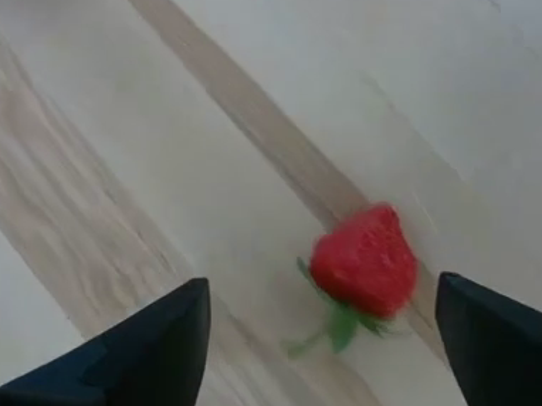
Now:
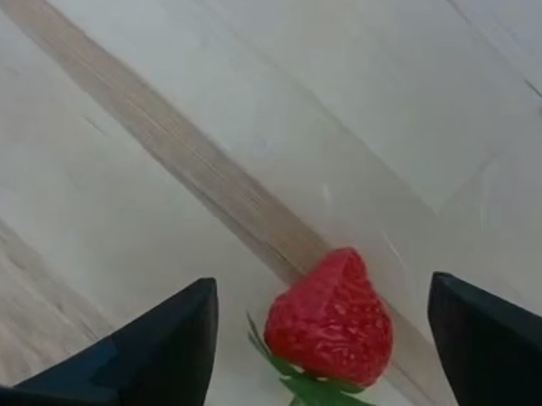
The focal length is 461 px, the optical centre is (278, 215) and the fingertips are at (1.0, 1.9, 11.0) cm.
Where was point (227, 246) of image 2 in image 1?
[283, 196]
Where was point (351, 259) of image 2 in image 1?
[386, 212]
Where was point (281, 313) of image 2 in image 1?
[323, 247]
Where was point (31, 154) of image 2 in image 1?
[133, 109]
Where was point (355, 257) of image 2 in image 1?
[390, 211]
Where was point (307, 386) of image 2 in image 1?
[338, 312]
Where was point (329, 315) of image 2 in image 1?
[363, 253]
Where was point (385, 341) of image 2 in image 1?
[408, 280]
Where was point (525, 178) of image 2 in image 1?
out of view
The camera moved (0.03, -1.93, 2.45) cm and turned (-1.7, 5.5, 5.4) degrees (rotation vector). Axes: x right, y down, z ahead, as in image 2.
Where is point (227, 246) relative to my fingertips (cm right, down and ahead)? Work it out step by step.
Match in image 1: (283, 196)
Lens distortion: small
Corrected for the turn = (283, 196) rotated by (1.7, -5.5, -5.4) degrees = (236, 184)
Disparity in y = 184 − 246 = -62 px
Pixels from centre = 184 − 215 = -31 px
Depth = (focal length × move down − pixels from centre × move ahead) / disparity = (461 × (-1.93) − (-31) × 2.45) / (-62) = (-889.73 − (-75.95)) / (-62) = -813.78 / (-62) = 13.1 cm
Right of the camera = (x − centre x) × depth / focal length = (227 − 278) × 13.1 / 461 = -1.4 cm
Down from the camera = (y − centre y) × depth / focal length = (246 − 215) × 13.1 / 461 = 0.9 cm
Offset = (right, down, depth) − fingertips = (-1.4, 0.9, 13.1) − (1.0, 1.9, 11.0) = (-2.4, -1.0, 2.1) cm
Is that point where the fingertips would close? no
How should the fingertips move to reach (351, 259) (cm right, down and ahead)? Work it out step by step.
Match in image 1: (386, 212)
Lens distortion: small
Corrected for the turn = (386, 212) rotated by (1.7, -5.5, -5.4) degrees = (339, 191)
Disparity in y = 191 − 259 = -68 px
Pixels from centre = 191 − 215 = -24 px
Depth = (focal length × move down − pixels from centre × move ahead) / disparity = (461 × (-1.93) − (-24) × 2.45) / (-68) = (-889.73 − (-58.8)) / (-68) = -830.93 / (-68) = 12.2 cm
Right of the camera = (x − centre x) × depth / focal length = (351 − 278) × 12.2 / 461 = 1.9 cm
Down from the camera = (y − centre y) × depth / focal length = (259 − 215) × 12.2 / 461 = 1.2 cm
Offset = (right, down, depth) − fingertips = (1.9, 1.2, 12.2) − (1.0, 1.9, 11.0) = (0.9, -0.7, 1.2) cm
Is that point where the fingertips would close? maybe
